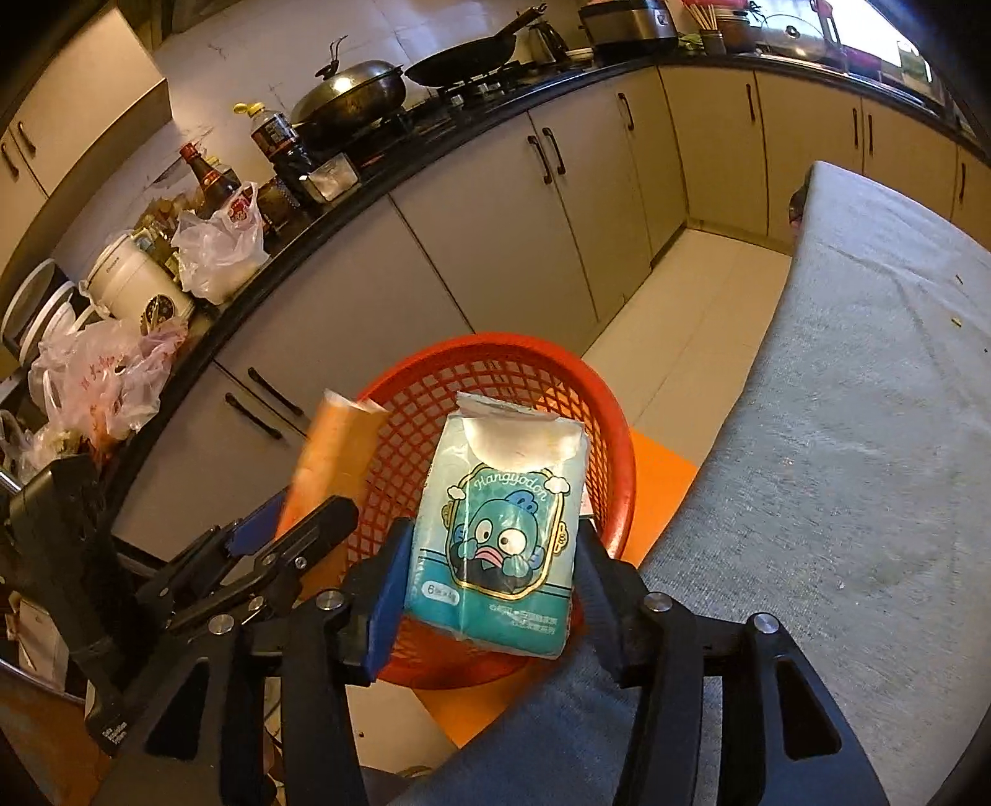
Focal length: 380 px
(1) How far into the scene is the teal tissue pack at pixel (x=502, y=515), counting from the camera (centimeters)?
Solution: Close to 10.8 cm.
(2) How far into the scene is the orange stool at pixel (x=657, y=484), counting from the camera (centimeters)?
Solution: Close to 30.0 cm.
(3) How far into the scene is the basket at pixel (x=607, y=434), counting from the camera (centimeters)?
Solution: Close to 16.8 cm.
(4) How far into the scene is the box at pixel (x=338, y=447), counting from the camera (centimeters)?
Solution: Close to 16.3 cm.
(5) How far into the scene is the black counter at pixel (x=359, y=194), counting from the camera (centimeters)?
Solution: Close to 50.0 cm.
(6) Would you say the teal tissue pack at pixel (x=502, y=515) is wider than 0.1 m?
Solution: No.
